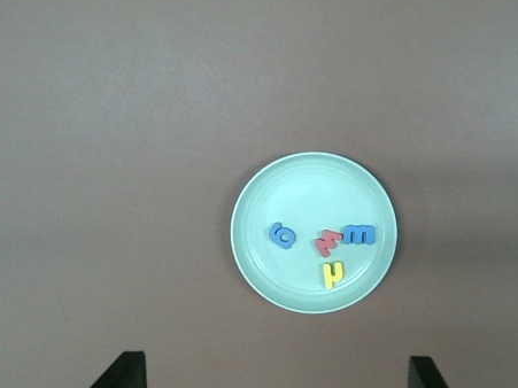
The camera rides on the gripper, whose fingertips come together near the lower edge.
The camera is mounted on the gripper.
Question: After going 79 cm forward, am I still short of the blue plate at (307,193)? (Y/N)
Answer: N.

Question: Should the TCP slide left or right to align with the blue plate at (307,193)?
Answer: Right.

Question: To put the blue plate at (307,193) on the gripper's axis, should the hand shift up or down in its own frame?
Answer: Up.

